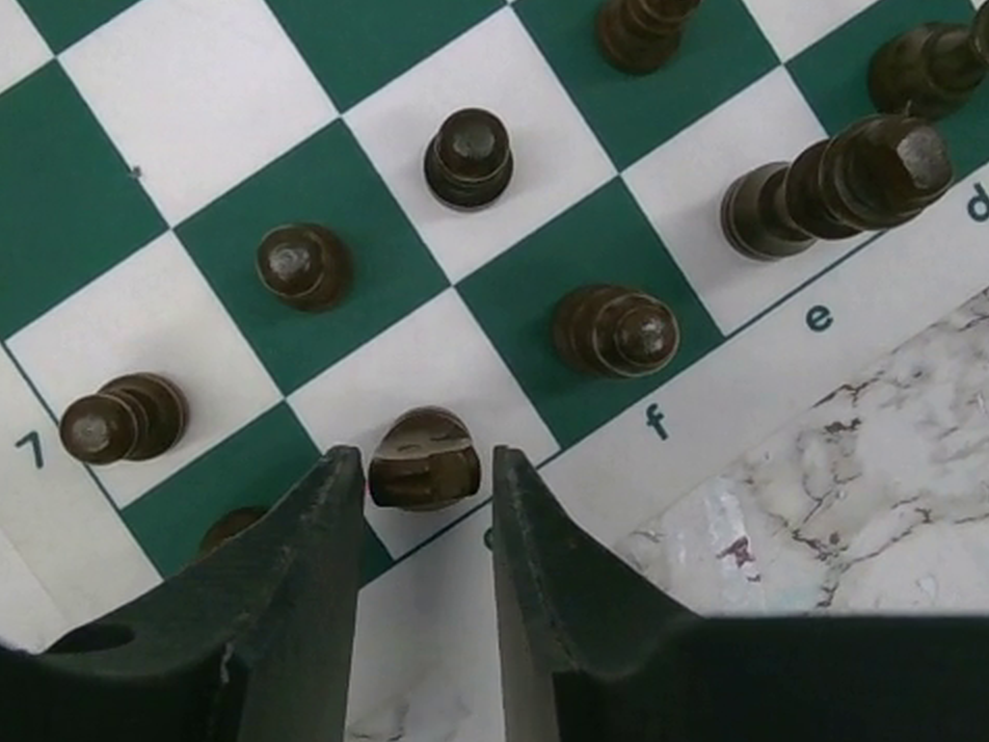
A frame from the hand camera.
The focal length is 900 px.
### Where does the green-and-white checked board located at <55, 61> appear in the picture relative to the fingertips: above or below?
above

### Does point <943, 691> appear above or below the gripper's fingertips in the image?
below

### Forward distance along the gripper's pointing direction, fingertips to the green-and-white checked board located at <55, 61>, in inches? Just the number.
2.5

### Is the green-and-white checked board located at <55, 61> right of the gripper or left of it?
left

